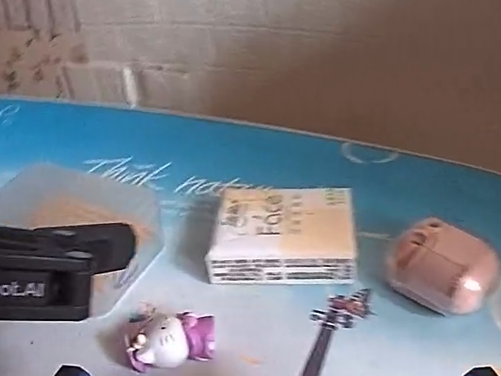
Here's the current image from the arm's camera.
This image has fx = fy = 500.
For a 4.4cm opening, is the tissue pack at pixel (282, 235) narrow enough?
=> no
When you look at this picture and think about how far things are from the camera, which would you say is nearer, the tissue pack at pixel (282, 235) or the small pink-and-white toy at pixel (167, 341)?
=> the small pink-and-white toy
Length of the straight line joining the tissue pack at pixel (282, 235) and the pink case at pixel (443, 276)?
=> 7cm
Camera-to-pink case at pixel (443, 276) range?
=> 19cm
